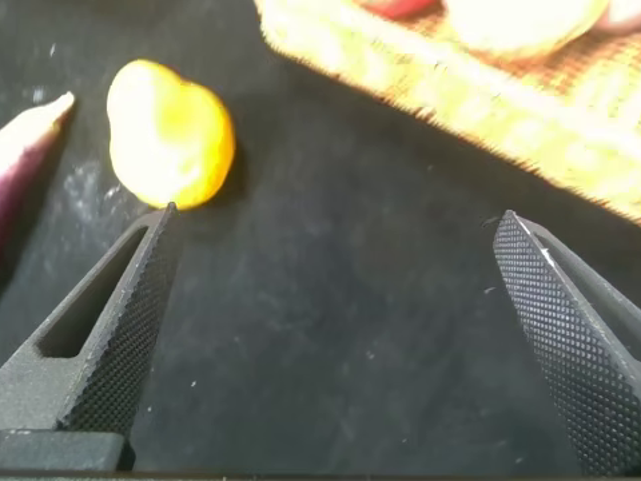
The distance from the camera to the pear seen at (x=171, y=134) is 23.0 centimetres.
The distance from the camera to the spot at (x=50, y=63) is 31.7 centimetres.
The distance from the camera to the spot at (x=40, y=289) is 29.0 centimetres.
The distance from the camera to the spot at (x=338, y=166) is 27.2 centimetres.
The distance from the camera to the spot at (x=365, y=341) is 25.3 centimetres.
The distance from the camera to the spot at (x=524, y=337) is 24.1 centimetres.
